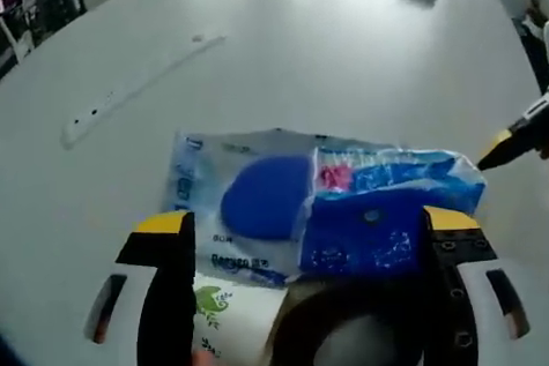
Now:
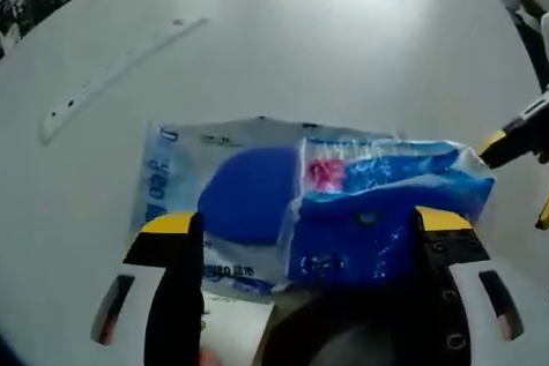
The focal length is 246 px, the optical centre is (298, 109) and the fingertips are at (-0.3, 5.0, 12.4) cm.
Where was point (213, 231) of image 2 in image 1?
[233, 228]
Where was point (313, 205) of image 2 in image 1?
[323, 203]
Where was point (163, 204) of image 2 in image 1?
[188, 205]
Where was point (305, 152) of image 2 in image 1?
[317, 160]
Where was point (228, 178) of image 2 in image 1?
[247, 182]
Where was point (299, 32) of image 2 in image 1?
[311, 49]
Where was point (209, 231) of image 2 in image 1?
[230, 228]
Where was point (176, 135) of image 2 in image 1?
[200, 144]
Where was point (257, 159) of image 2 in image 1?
[274, 166]
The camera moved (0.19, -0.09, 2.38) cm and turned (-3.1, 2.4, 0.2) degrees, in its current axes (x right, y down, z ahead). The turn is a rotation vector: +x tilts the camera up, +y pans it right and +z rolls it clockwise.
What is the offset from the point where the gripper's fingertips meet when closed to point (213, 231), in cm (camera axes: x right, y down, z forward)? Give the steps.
Same point in image 1: (233, 228)
Lens distortion: too large to triangulate
Depth by eye ≈ 14.2 cm
Right of the camera ≈ -5.7 cm
Down from the camera ≈ 8.1 cm
From the fingertips = (right, down, depth) − fingertips = (-5.7, 8.1, 14.2) − (-0.3, 5.0, 12.4) = (-5.4, 3.1, 1.8) cm
Between the fingers? no
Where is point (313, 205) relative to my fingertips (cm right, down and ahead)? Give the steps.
Same point in image 1: (323, 203)
Lens distortion: small
Without the rotation = (323, 203) rotated by (3.1, -2.4, -0.2) degrees = (313, 188)
Disparity in y = 188 − 205 = -17 px
Pixels from centre = 188 − 109 = 79 px
Depth = (focal length × move down − pixels from centre × move ahead) / disparity = (246 × (-0.09) − 79 × 2.38) / (-17) = (-22.14 − 188.02) / (-17) = -210.16 / (-17) = 12.4 cm
Right of the camera ≈ 0.8 cm
Down from the camera ≈ 5.2 cm
From the fingertips = (right, down, depth) − fingertips = (0.8, 5.2, 12.4) − (-0.3, 5.0, 12.4) = (1.1, 0.2, 0.0) cm
Between the fingers? yes
